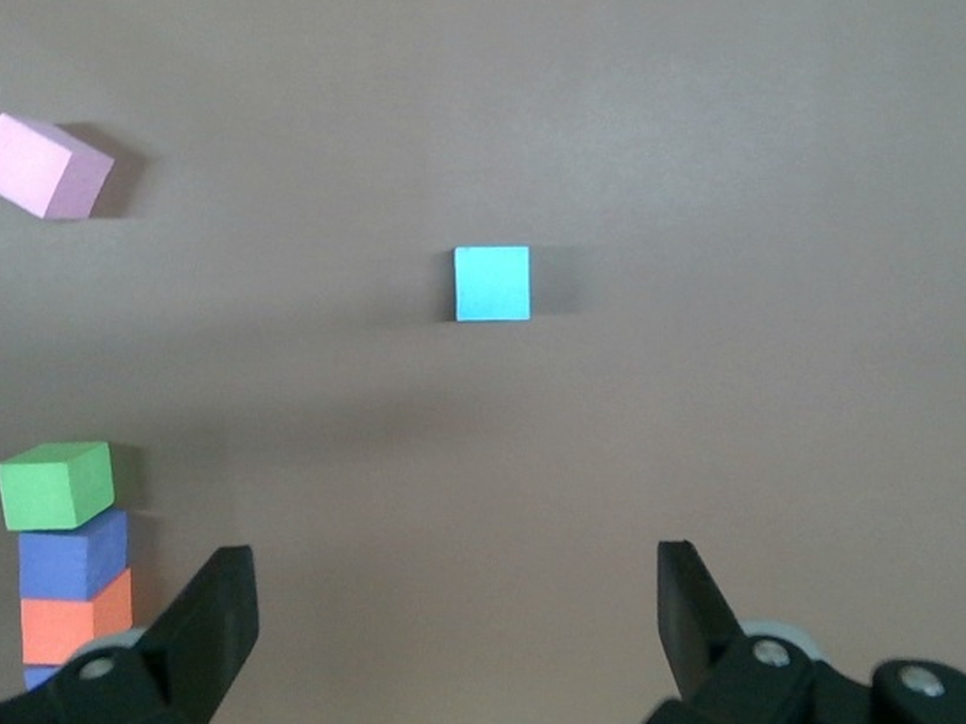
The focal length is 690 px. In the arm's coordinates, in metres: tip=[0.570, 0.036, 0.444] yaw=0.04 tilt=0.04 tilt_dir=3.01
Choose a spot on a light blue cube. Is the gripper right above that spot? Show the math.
Light blue cube: pixel (491, 285)
Spot straight below the gripper: (506, 314)
Error right in the image ≈ -0.009 m
Error up in the image ≈ 0.031 m
Image right, in the arm's axes = (cos(yaw), sin(yaw)) = (cos(0.04), sin(0.04)) = (0.999, 0.040)
Image up, in the arm's axes = (-sin(yaw), cos(yaw)) = (-0.040, 0.999)
Move = error right * image right + error up * image up = -0.009 * (0.999, 0.040) + 0.031 * (-0.040, 0.999) = (-0.010, 0.031) m
New position = tip + move = (0.570, 0.036) + (-0.010, 0.031) = (0.560, 0.067) m
Length of the move = sqrt((-0.010)^2 + 0.031^2) = 0.033 m
Lined up (within 0.02 m)? 0.033 >= 0.02, so no
